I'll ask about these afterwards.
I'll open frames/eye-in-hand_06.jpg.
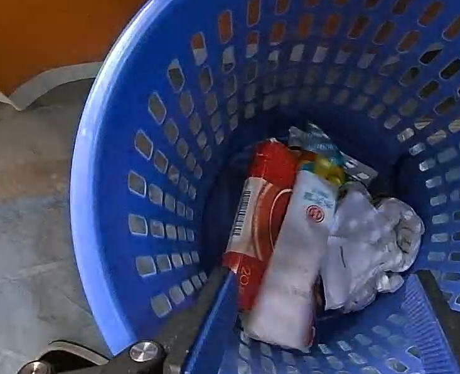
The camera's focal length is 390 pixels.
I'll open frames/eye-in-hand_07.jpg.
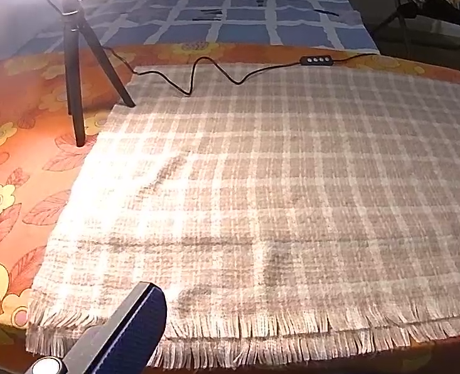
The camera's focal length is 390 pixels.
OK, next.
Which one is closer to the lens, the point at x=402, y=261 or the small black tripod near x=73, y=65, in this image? The point at x=402, y=261
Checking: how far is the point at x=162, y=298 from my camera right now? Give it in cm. 11.8 centimetres
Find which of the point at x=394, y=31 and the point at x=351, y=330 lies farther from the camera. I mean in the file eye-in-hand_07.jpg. The point at x=394, y=31
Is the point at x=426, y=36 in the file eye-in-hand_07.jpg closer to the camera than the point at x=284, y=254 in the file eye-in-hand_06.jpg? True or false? False
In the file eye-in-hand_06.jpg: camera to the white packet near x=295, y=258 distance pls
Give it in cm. 26.6 centimetres
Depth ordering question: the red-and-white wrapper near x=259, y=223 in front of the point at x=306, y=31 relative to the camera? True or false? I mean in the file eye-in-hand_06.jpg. False
